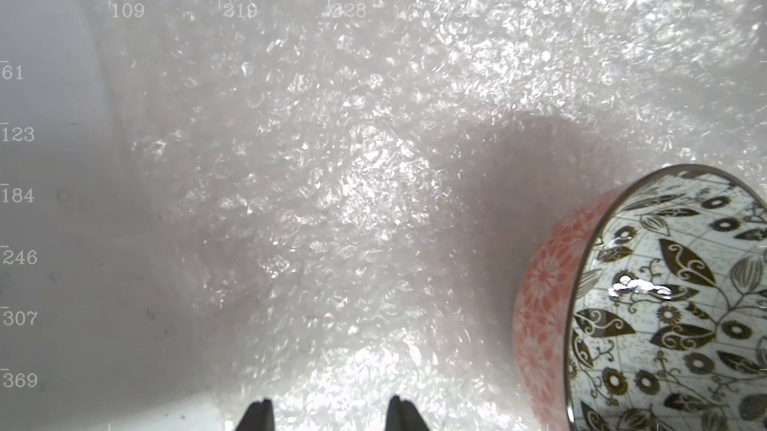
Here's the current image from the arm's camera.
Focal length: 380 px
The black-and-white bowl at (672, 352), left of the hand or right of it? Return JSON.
{"answer": "right"}

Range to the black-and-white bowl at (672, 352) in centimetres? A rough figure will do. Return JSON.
{"answer_cm": 17}

